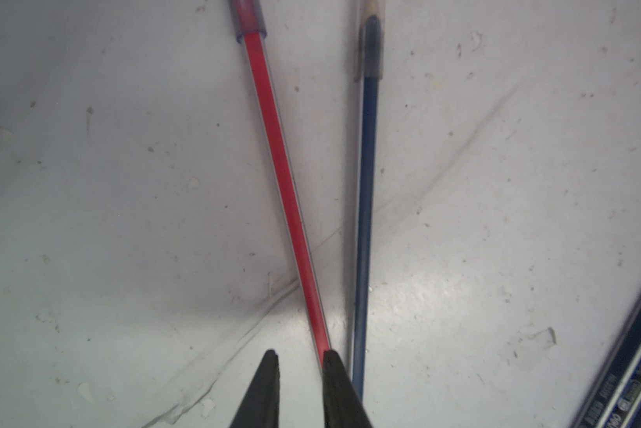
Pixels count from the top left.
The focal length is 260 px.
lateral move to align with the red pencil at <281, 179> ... left by 9 millimetres
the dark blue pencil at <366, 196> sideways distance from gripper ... right by 24 millimetres
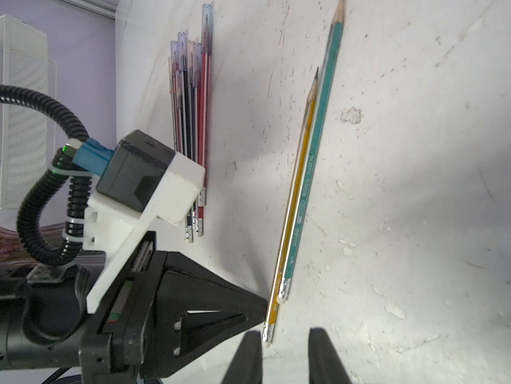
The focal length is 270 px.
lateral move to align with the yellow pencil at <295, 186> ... right by 8 millimetres
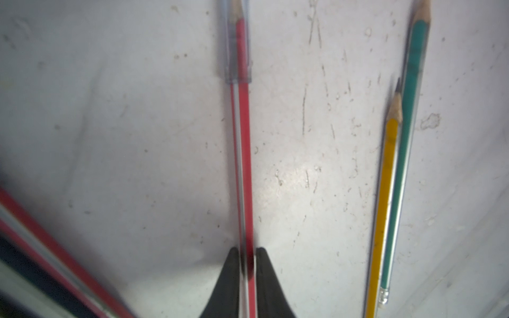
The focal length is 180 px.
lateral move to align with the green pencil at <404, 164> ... right by 87 millimetres
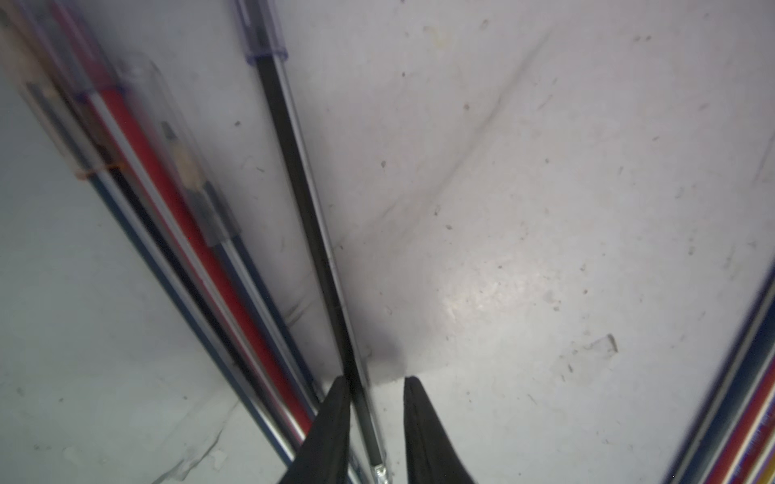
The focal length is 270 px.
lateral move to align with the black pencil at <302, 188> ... left by 24 millimetres
